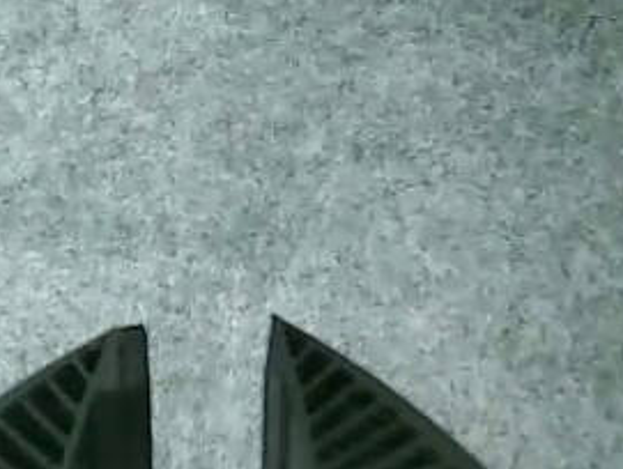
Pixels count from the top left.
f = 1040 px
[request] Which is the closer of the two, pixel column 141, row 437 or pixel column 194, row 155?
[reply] pixel column 141, row 437
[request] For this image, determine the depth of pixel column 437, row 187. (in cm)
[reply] about 24.5cm
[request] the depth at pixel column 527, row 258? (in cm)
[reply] about 24.7cm
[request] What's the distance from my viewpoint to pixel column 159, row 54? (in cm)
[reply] about 24.0cm
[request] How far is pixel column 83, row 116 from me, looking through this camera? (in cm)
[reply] about 24.3cm
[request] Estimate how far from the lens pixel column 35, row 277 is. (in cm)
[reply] about 24.7cm
